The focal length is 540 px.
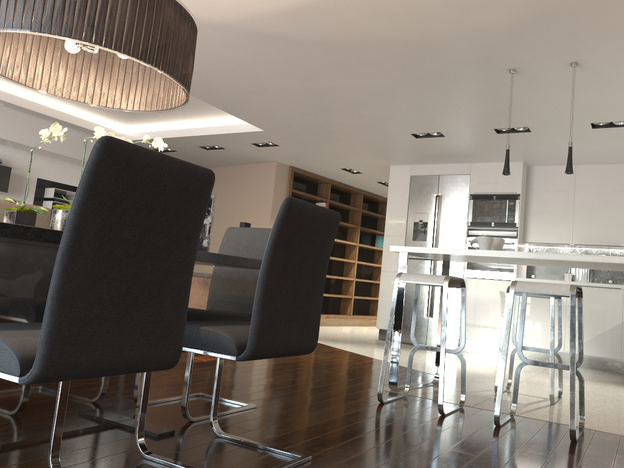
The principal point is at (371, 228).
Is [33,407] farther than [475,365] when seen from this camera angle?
No

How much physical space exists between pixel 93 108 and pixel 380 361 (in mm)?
5008

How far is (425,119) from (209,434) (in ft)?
13.5

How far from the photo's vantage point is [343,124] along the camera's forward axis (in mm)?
6042

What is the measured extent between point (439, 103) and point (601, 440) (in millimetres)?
3316

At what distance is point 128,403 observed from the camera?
2.34 m

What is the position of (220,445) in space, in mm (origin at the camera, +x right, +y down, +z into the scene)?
(-604, 868, 2144)

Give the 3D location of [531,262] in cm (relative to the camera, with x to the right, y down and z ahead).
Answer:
(110, 24, 370)

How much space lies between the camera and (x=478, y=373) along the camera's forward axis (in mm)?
4938

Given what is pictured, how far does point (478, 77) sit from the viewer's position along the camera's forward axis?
14.6ft

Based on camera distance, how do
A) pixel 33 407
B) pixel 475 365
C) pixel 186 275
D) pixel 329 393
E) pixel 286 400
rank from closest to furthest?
1. pixel 186 275
2. pixel 33 407
3. pixel 286 400
4. pixel 329 393
5. pixel 475 365

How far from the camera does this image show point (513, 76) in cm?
437

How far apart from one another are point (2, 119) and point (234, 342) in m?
6.47

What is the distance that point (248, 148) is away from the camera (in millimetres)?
7603

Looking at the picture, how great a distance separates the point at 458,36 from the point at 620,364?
14.3 feet

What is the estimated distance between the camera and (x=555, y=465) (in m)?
2.30

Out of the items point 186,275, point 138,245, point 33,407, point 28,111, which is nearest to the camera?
point 138,245

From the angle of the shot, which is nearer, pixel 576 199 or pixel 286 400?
pixel 286 400

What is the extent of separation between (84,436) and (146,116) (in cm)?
583

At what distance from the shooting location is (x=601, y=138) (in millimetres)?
5706

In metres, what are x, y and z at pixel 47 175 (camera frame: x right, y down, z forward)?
(-4.49, -0.73, 7.44)

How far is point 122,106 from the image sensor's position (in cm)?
253

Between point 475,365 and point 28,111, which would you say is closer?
point 475,365
